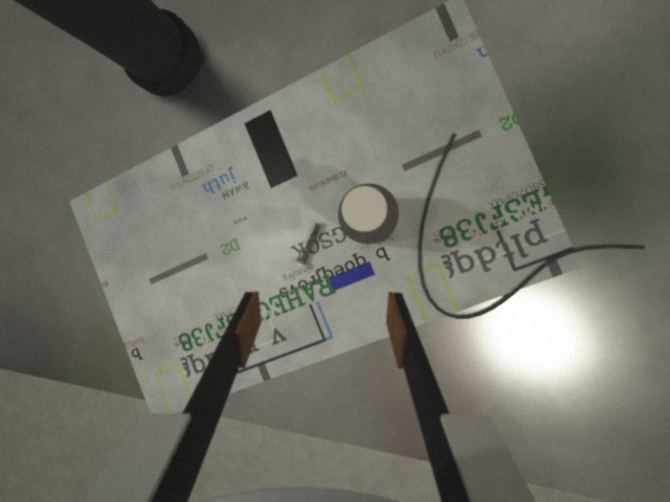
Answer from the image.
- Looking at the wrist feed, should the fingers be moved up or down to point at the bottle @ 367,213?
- Up.
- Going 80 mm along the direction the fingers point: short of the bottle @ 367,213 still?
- No.
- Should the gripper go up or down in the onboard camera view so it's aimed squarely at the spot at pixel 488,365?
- Down.
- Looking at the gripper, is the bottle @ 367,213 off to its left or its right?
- Right.
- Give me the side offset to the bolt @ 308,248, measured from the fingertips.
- Left by 22 mm.
